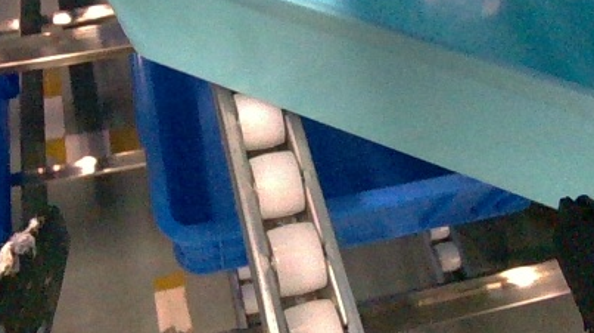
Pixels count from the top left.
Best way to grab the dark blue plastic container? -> Grip it by the rim, clear of the metal track.
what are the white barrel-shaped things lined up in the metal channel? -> rollers
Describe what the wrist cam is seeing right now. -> A metal track with white rollers runs diagonally through the middle of the view, with a dark blue plastic bin behind it. A large light teal surface covers the upper right. Metal rails and a floor with yellow and white markings show in the background, and dark gripper parts are at the left and right edges.
tcp to the roller track at pixel column 291, row 270 along the approach axis, how far
Tell me briefly. -> That'd be 103 mm.
